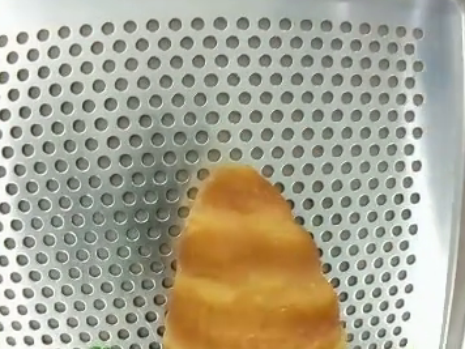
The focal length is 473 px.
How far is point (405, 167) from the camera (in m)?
0.189
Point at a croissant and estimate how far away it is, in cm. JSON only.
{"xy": [254, 329], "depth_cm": 14.6}
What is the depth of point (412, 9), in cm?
17.2
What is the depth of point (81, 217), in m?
0.171
